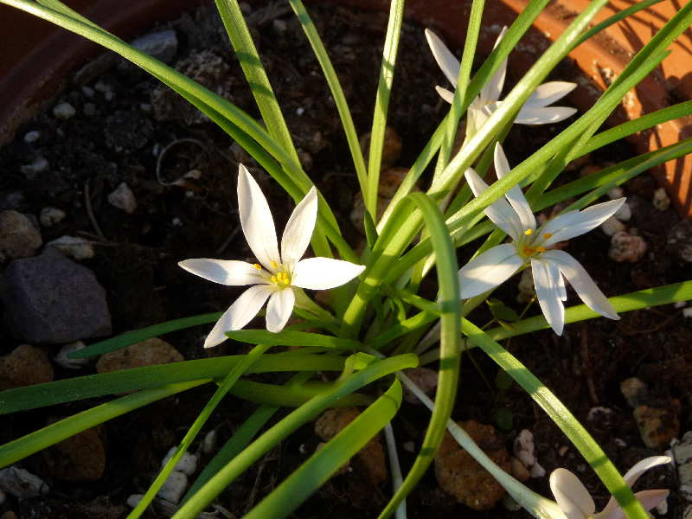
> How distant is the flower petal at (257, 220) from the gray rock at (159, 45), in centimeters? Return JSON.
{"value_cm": 9.1}
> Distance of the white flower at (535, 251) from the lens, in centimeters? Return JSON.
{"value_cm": 20.2}
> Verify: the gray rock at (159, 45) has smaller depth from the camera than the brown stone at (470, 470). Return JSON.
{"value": false}
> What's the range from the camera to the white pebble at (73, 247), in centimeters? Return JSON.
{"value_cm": 24.7}
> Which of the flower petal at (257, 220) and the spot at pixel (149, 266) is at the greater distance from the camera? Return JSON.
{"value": "spot at pixel (149, 266)"}
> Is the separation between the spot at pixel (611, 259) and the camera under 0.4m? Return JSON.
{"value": true}
